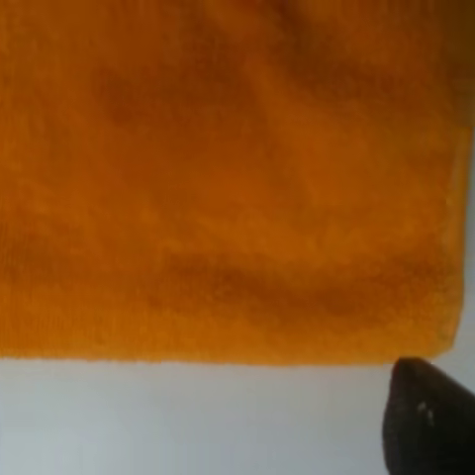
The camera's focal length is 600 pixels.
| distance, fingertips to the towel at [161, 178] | 68mm |
